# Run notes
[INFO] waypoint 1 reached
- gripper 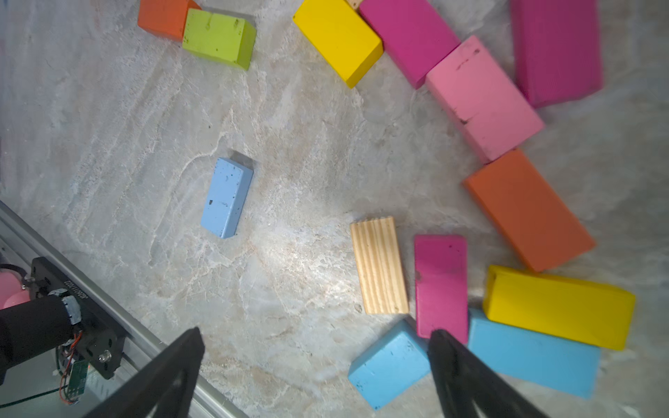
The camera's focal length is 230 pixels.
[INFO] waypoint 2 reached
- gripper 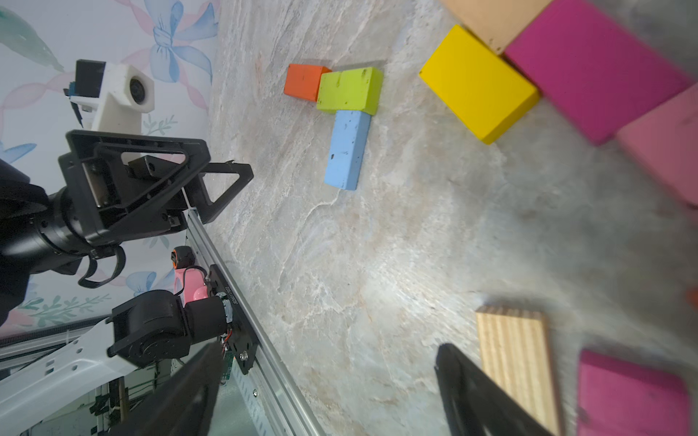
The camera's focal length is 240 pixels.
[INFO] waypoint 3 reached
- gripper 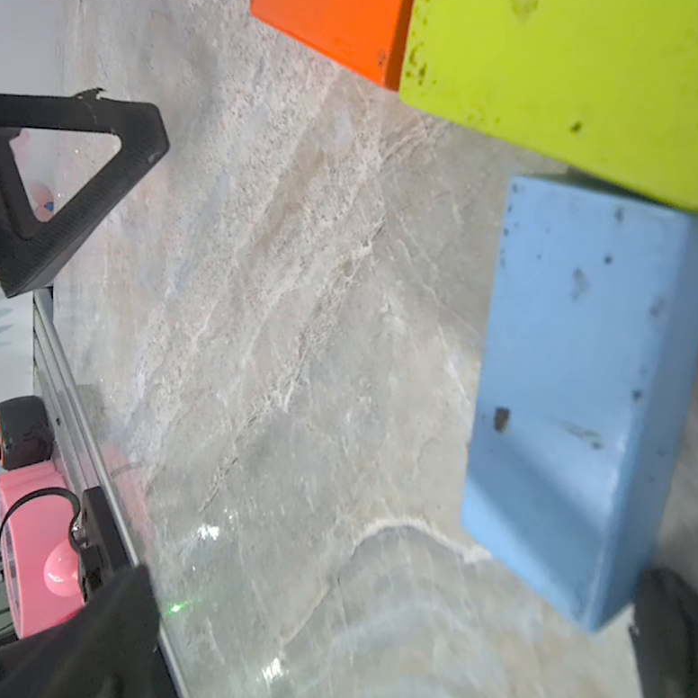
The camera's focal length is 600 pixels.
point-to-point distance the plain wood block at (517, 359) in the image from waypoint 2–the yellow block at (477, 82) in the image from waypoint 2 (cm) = 13.9
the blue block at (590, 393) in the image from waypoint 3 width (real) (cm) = 3.1
